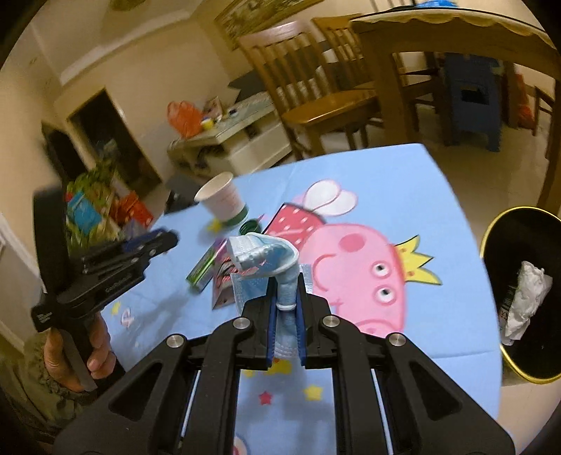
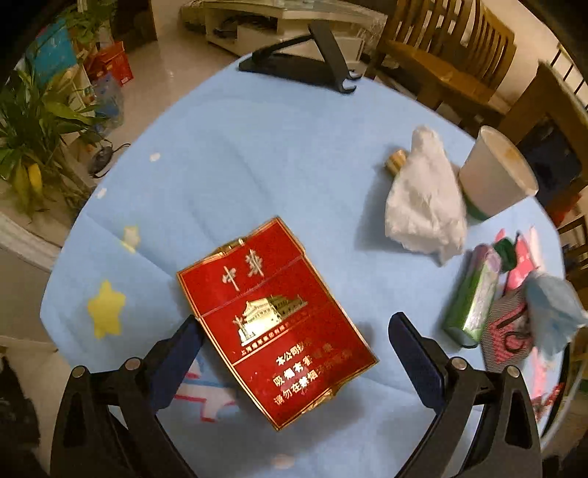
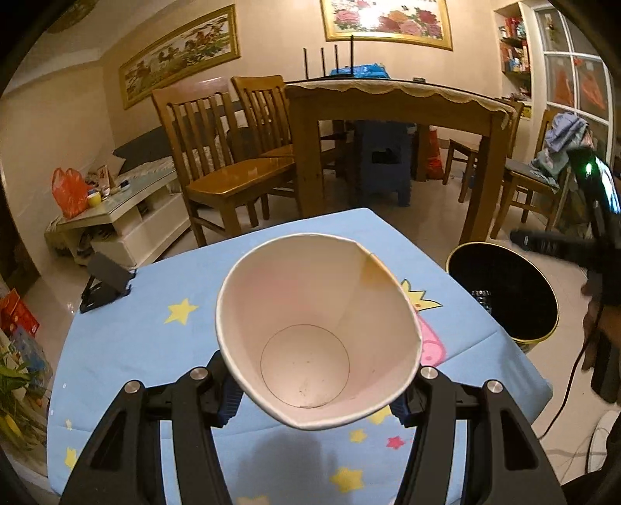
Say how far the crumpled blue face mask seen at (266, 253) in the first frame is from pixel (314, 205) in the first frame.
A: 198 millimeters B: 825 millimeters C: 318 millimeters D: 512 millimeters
A
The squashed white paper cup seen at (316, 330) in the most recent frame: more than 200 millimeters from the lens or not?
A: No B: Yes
A
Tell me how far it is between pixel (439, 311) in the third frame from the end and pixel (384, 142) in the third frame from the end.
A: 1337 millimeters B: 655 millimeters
A
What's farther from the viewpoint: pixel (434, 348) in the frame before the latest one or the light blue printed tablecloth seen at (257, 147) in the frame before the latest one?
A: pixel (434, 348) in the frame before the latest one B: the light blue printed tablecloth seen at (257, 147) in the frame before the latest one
B
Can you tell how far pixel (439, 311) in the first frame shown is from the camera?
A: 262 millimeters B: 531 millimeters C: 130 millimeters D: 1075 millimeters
C
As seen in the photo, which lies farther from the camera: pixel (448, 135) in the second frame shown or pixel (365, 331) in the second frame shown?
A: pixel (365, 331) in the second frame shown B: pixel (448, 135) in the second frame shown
B
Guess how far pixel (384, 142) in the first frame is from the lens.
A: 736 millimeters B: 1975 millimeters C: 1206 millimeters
C
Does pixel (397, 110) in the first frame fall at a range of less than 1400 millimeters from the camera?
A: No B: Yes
B
